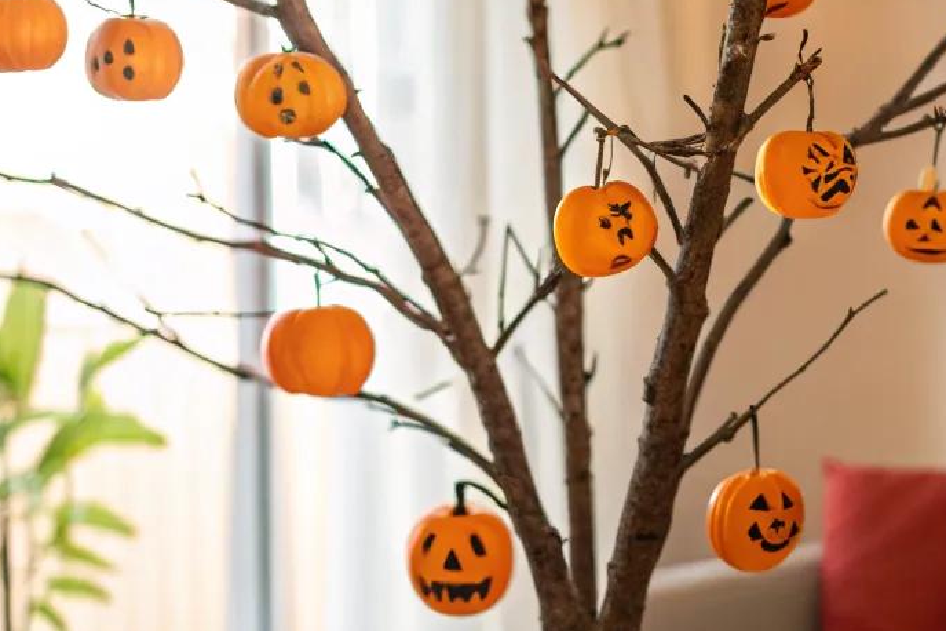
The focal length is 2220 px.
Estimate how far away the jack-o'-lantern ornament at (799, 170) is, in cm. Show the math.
Edges: (754, 175), (858, 175)
True size ≈ 8.1 cm
Size in the image = 858 - 754 = 104 px
Distance from the camera = focal length * true size / size in the image = 2220 * 8.1 / 104 = 172.9 cm
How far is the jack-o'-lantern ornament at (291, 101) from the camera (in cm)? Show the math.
Edges: (234, 96), (348, 96)
True size ≈ 9.2 cm
Size in the image = 348 - 234 = 114 px
Distance from the camera = focal length * true size / size in the image = 2220 * 9.2 / 114 = 179.2 cm
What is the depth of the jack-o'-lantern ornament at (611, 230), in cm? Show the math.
Edges: (552, 230), (657, 230)
True size ≈ 8.1 cm
Size in the image = 657 - 552 = 105 px
Distance from the camera = focal length * true size / size in the image = 2220 * 8.1 / 105 = 171.3 cm
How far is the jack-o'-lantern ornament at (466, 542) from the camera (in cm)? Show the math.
Edges: (460, 483), (460, 618)
True size ≈ 11.8 cm
Size in the image = 618 - 483 = 135 px
Distance from the camera = focal length * true size / size in the image = 2220 * 11.8 / 135 = 194.0 cm
